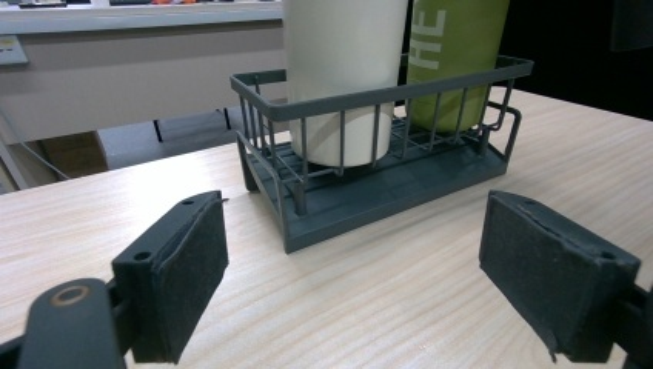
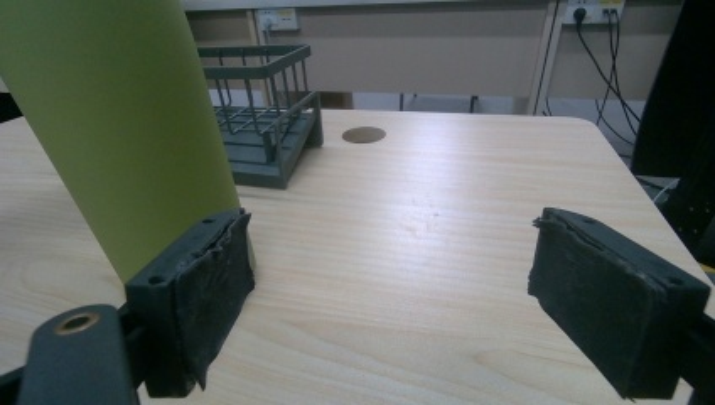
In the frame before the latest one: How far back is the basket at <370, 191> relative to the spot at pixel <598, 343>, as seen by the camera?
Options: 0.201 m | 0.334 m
0.201 m
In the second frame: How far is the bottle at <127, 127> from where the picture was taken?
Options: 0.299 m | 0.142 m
0.142 m
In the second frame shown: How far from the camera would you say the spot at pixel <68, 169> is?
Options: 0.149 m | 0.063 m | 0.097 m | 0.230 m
0.149 m
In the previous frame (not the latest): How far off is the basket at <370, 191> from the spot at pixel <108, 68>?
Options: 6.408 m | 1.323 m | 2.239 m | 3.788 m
1.323 m
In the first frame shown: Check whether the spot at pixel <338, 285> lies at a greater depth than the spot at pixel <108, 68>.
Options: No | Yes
No
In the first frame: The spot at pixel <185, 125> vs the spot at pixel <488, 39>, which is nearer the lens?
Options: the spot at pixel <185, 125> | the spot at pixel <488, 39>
the spot at pixel <488, 39>
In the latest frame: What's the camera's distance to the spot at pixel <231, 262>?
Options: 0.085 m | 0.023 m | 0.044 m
0.085 m
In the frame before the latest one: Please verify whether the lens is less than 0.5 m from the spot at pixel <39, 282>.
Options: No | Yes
Yes
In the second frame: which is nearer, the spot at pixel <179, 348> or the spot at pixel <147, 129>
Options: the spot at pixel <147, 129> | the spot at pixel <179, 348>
the spot at pixel <179, 348>
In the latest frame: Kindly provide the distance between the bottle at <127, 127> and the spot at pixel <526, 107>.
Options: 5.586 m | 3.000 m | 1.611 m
1.611 m
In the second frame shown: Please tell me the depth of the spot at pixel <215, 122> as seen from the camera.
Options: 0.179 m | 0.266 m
0.179 m
